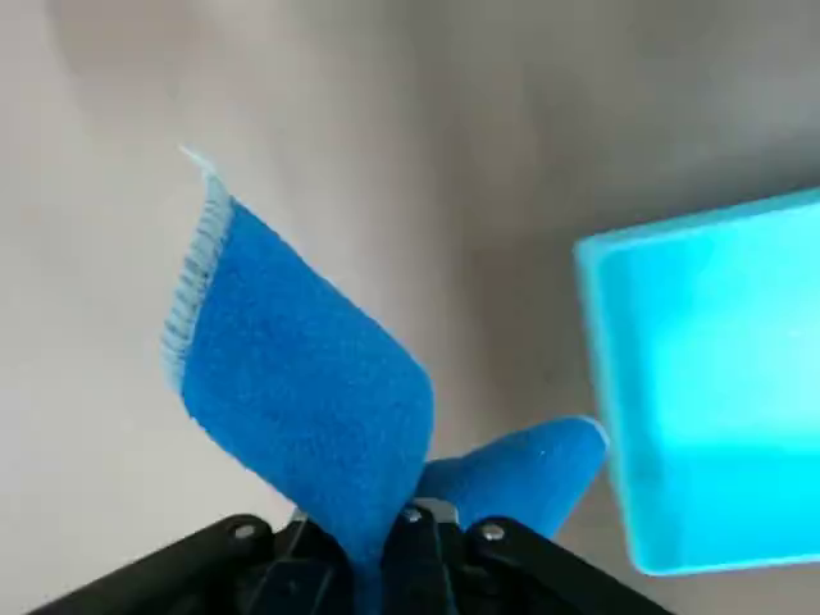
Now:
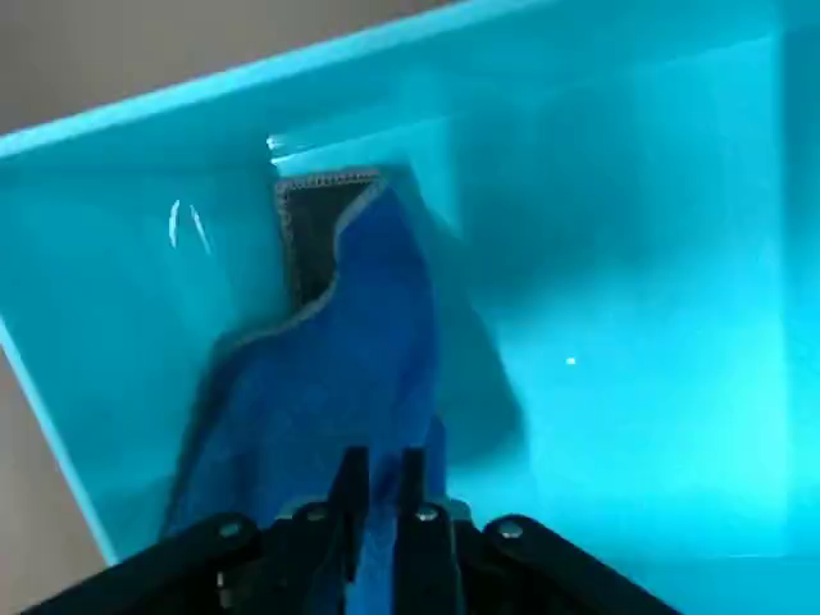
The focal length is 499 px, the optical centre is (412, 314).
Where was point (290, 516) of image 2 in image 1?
on the gripper
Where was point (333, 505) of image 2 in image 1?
on the gripper
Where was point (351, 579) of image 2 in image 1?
on the gripper
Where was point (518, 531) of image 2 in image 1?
on the gripper
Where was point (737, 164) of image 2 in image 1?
out of view
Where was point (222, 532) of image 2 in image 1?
on the gripper
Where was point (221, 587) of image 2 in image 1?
on the gripper
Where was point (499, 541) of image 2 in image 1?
on the gripper
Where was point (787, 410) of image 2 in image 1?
out of view
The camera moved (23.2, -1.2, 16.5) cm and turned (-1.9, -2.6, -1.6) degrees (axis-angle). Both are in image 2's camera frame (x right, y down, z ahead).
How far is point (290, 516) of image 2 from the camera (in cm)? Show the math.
Match in image 1: it moves with the camera, so can't triangulate
Depth ≈ 10.8 cm
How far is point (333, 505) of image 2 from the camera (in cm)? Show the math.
Match in image 1: it moves with the camera, so can't triangulate
Depth ≈ 11.5 cm
